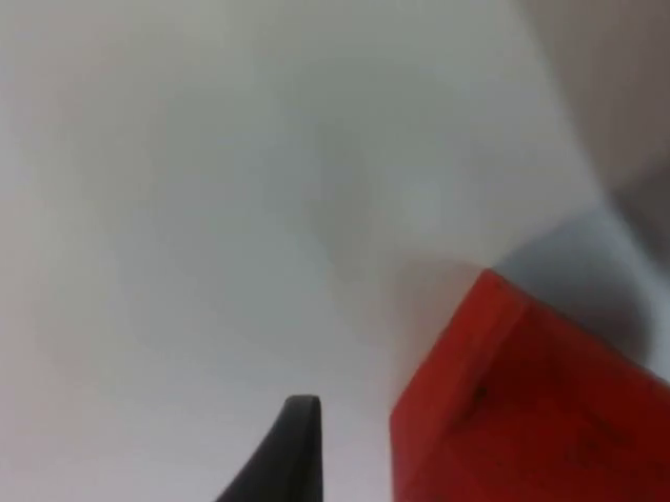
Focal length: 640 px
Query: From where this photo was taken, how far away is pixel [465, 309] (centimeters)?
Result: About 16.5 cm from the camera.
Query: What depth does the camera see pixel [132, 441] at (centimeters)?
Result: The depth is 18.1 cm.
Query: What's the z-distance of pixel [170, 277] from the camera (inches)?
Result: That's 6.9 in.
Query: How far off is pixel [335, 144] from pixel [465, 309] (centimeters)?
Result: I'd say 5.4 cm.
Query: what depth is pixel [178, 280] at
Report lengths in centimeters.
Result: Roughly 17.6 cm from the viewpoint.
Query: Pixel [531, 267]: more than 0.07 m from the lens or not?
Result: Yes
